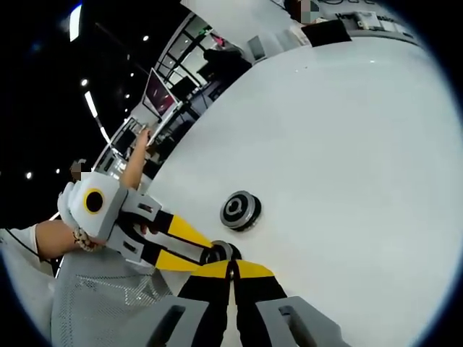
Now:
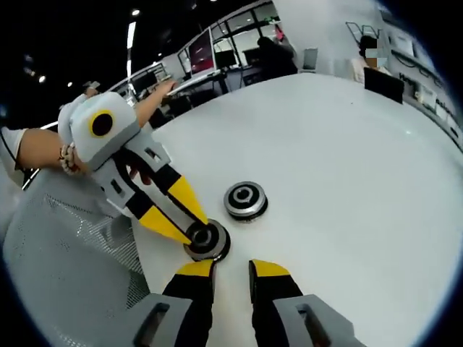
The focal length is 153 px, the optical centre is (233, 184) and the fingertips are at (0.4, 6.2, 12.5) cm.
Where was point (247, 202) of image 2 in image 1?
[239, 211]
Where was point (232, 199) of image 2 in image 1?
[226, 214]
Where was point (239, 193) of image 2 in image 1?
[230, 207]
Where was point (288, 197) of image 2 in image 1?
[277, 189]
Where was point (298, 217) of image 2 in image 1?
[292, 203]
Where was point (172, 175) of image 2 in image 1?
[167, 217]
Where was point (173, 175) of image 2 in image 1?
[168, 217]
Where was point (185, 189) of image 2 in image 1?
[181, 225]
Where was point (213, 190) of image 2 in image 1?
[212, 214]
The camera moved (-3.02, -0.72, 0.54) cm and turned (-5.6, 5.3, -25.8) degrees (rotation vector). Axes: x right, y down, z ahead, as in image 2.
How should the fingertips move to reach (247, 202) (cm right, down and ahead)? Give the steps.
In image 1: (239, 211)
Lens distortion: small
Without the rotation = (239, 211) rotated by (5.6, -5.3, 25.8) degrees = (216, 193)
Shift in x = 216 - 247 = -31 px
Pixels from centre = 216 - 233 = -17 px
Depth = (focal length × move right - pixels from centre × move ahead) / shift = (153 × (-3.02) - (-17) × 0.54) / (-31) = (-462.06 - (-9.18)) / (-31) = -452.88 / (-31) = 14.6 cm
Right of the camera = (x - centre x) × depth / focal length = (247 - 233) × 14.6 / 153 = 1.3 cm
Down from the camera = (y - centre y) × depth / focal length = (202 - 184) × 14.6 / 153 = 1.7 cm
Offset = (right, down, depth) - fingertips = (1.3, 1.7, 14.6) - (0.4, 6.2, 12.5) = (0.9, -4.5, 2.1) cm
Is that point where the fingertips would close? no
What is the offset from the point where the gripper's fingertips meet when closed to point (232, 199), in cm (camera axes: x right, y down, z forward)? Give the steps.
In image 1: (226, 214)
Lens distortion: small
Without the rotation = (226, 214) rotated by (5.6, -5.3, 25.8) degrees = (203, 190)
Shift in x = 203 - 232 = -29 px
Pixels from centre = 203 - 233 = -30 px
Depth = (focal length × move right - pixels from centre × move ahead) / shift = (153 × (-3.02) - (-30) × 0.54) / (-29) = (-462.06 - (-16.2)) / (-29) = -445.86 / (-29) = 15.4 cm
Right of the camera = (x - centre x) × depth / focal length = (232 - 233) × 15.4 / 153 = -0.1 cm
Down from the camera = (y - centre y) × depth / focal length = (199 - 184) × 15.4 / 153 = 1.5 cm
Offset = (right, down, depth) - fingertips = (-0.1, 1.5, 15.4) - (0.4, 6.2, 12.5) = (-0.5, -4.7, 2.9) cm
Is that point where the fingertips would close? no
